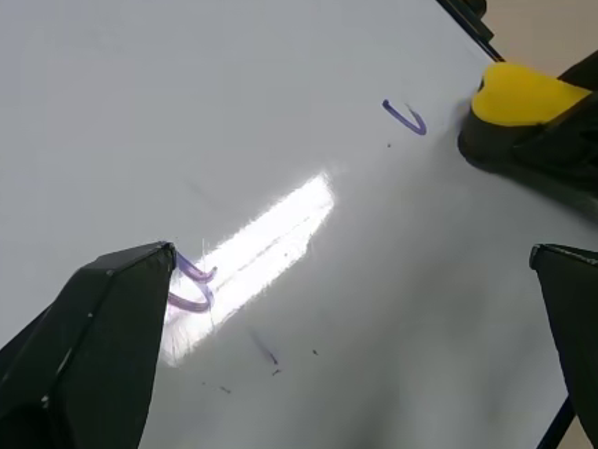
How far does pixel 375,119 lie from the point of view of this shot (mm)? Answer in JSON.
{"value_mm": 182}
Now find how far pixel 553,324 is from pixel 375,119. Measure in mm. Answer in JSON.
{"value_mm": 101}
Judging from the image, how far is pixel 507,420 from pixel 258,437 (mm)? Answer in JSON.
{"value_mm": 70}
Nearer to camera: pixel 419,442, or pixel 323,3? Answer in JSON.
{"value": "pixel 419,442"}
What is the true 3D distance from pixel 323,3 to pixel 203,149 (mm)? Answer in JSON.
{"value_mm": 82}
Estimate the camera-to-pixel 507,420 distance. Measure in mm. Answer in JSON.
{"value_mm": 147}
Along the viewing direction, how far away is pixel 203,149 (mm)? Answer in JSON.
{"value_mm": 154}
